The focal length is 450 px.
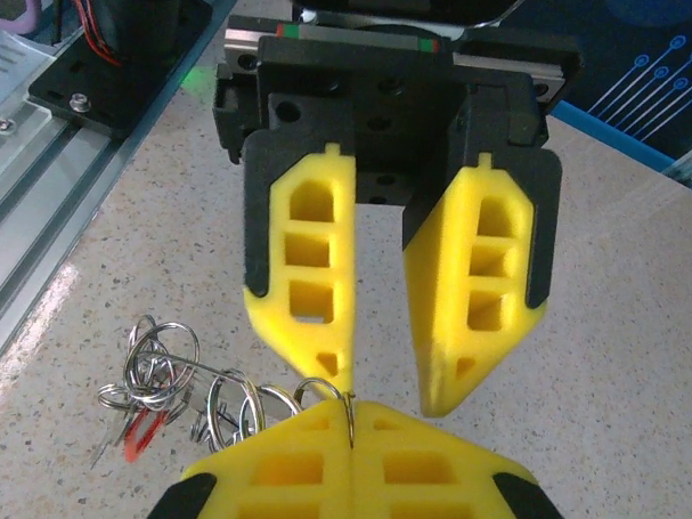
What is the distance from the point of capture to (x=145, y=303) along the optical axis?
0.28 metres

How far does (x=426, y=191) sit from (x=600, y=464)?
333mm

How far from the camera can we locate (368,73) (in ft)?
0.36

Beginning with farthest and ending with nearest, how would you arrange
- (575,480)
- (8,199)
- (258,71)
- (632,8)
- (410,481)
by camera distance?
(632,8)
(575,480)
(8,199)
(258,71)
(410,481)

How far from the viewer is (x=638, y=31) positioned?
0.60 m

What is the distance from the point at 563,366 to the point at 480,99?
1.135 ft

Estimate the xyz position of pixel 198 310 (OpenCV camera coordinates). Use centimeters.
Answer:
(-9.5, 3.3, 28.9)

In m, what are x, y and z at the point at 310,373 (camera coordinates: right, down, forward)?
(-0.008, 0.027, 0.105)

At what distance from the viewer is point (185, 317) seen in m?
0.28

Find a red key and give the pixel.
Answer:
[143,431]

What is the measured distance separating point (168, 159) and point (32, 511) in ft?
0.77

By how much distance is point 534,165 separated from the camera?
0.11m

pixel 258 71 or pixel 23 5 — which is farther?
pixel 23 5

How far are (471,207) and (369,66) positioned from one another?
0.04 metres

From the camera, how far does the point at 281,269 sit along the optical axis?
0.10m

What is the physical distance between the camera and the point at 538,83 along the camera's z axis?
0.408ft

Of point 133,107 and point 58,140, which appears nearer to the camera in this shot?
point 58,140

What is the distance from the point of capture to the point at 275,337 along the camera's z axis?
10.4 cm
